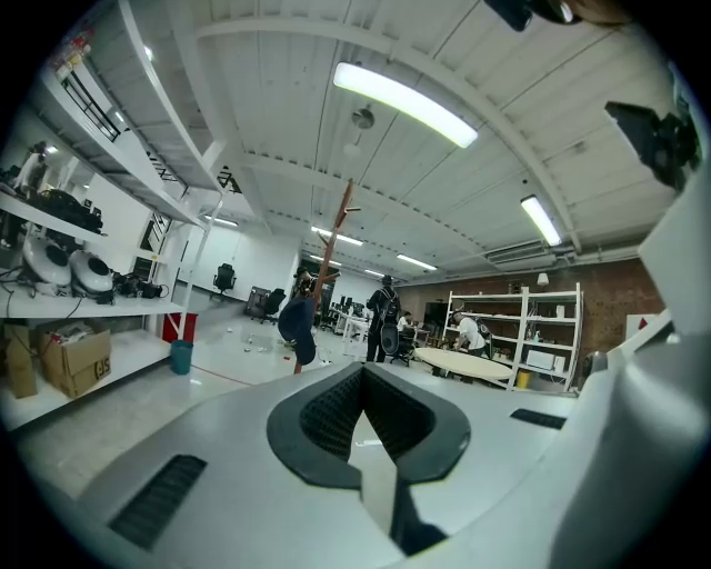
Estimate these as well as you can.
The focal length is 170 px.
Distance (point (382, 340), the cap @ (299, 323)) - 2.02 metres.
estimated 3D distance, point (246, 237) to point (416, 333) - 5.83 metres.
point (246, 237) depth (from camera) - 4.37 metres.
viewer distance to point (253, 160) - 1.99 metres.
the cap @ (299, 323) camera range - 0.61 metres.
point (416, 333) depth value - 4.72 metres.
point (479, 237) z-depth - 2.82 metres.
